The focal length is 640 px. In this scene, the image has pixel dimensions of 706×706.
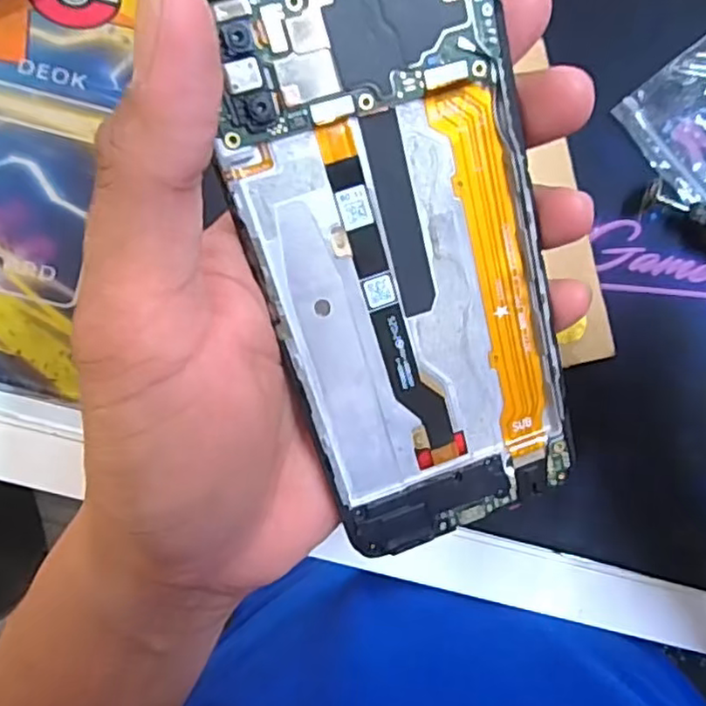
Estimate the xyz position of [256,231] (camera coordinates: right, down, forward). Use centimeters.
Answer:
(-2.3, -2.8, 15.8)

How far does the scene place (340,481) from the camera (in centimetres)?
18.0

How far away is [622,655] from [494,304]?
187 mm

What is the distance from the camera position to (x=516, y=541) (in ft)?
0.95

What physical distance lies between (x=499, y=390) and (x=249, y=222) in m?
0.08

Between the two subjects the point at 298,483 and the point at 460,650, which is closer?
the point at 298,483

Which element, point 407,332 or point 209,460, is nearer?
point 209,460

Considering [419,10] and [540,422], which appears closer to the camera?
[419,10]

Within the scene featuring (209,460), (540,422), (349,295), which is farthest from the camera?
(540,422)

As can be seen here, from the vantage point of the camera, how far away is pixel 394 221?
0.541 ft

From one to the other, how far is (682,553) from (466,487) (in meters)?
0.16

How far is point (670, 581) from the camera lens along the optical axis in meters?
0.29

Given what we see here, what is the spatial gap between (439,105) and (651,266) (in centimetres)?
18.7

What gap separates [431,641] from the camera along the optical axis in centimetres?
24.6

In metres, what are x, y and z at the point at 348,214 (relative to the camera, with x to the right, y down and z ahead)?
(-0.001, -0.034, 0.163)

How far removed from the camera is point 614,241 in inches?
11.95

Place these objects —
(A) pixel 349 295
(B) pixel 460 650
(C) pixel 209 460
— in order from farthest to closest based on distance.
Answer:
(B) pixel 460 650
(A) pixel 349 295
(C) pixel 209 460

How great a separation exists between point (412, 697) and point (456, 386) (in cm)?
11.4

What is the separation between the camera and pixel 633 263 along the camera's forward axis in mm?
302

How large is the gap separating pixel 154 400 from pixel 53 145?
0.23 meters

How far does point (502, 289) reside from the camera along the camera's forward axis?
0.17 m

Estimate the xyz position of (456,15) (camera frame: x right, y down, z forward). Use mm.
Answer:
(24, -75, 151)

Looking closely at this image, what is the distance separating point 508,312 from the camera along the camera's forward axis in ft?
0.58
